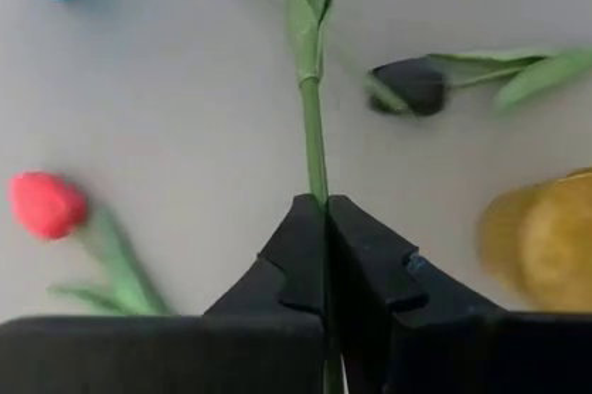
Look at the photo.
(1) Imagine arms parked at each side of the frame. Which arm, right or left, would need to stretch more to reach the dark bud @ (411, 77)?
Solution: Left
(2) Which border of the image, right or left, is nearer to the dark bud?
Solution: Right
